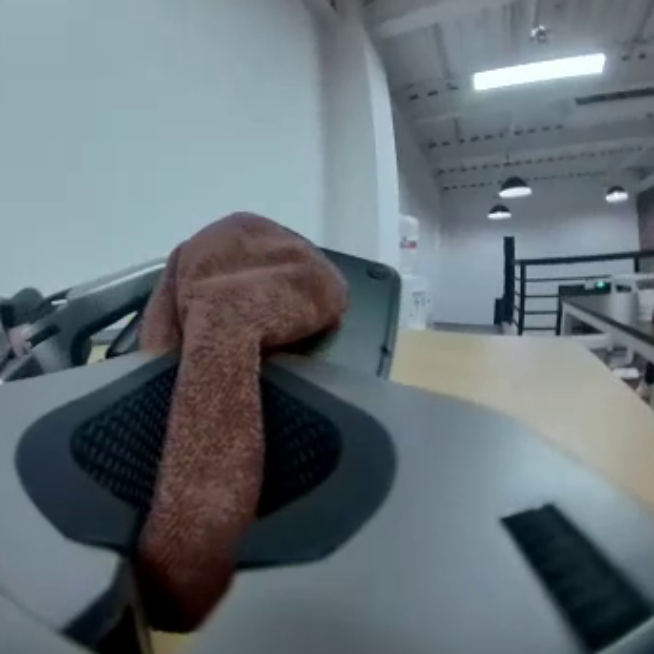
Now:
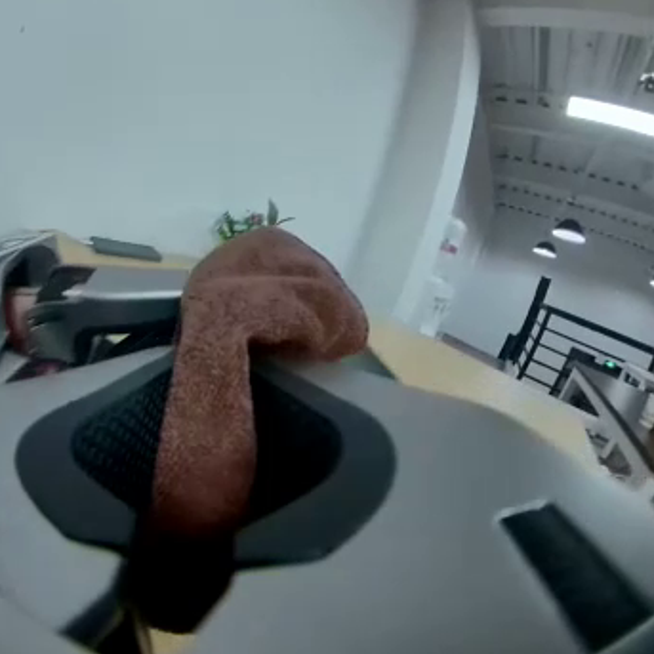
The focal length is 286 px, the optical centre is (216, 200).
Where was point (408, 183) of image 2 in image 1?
[352, 198]
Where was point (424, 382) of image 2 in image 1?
[423, 373]
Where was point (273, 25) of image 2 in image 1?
[194, 92]
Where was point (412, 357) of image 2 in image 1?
[409, 350]
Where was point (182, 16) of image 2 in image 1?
[110, 102]
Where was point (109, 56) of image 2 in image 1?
[51, 151]
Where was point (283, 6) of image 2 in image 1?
[198, 73]
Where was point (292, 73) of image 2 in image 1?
[220, 130]
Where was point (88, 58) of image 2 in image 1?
[31, 157]
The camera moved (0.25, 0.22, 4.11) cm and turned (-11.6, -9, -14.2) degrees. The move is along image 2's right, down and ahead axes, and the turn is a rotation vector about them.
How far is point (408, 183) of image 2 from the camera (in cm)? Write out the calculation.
Same point in image 1: (352, 198)
Lens distortion: too large to triangulate
Depth by eye ≈ 132.4 cm
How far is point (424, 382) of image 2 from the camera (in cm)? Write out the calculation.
Same point in image 1: (423, 373)
Lens distortion: too large to triangulate
Depth by eye ≈ 43.6 cm
